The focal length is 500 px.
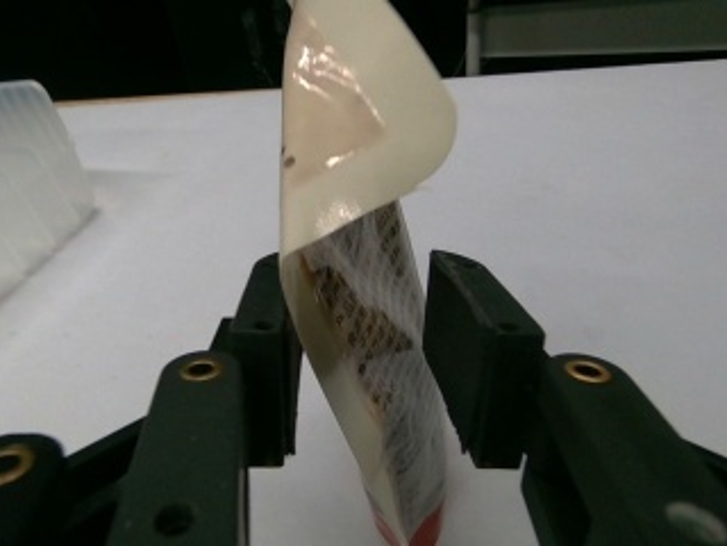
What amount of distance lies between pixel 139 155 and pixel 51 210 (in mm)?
121

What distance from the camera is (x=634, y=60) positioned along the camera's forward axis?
1.397 metres

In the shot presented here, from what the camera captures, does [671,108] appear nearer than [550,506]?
No

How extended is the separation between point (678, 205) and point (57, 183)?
364 mm

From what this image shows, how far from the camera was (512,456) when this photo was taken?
0.273 feet

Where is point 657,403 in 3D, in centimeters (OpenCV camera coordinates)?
(10.4, 4.7, 18.4)

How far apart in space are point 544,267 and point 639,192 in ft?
0.262

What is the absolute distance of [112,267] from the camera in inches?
11.55

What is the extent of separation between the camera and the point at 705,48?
1311mm

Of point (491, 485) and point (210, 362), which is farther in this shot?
point (491, 485)

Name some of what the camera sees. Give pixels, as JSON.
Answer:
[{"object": "pouch", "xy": [362, 328]}]

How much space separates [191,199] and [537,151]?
23.3 cm

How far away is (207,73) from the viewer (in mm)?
1453

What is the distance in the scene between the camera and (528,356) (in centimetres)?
7.7

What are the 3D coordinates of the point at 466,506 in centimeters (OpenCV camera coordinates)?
(3.4, 7.7, 16.6)

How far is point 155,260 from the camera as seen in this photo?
29.2 cm

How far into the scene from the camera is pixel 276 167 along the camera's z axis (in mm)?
358

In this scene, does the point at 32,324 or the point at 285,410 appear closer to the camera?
the point at 285,410
